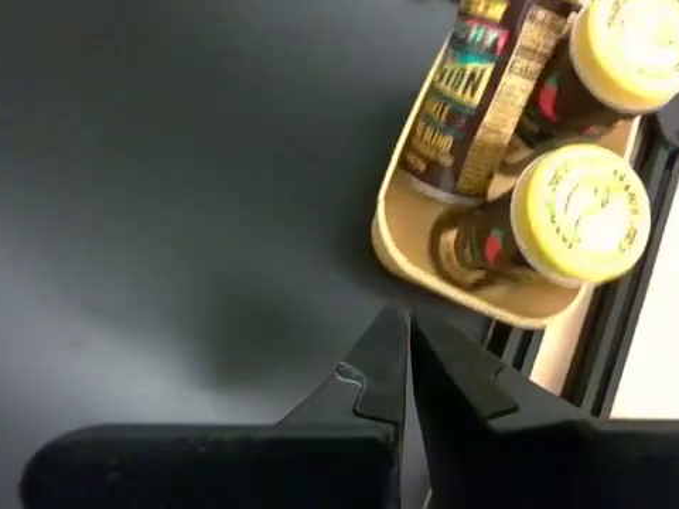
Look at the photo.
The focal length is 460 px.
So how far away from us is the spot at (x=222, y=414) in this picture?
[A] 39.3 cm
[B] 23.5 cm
[B] 23.5 cm
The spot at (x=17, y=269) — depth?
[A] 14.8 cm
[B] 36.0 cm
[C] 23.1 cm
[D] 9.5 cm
[C] 23.1 cm
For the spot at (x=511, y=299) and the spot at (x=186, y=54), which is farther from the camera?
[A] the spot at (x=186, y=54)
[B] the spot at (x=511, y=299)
[A] the spot at (x=186, y=54)
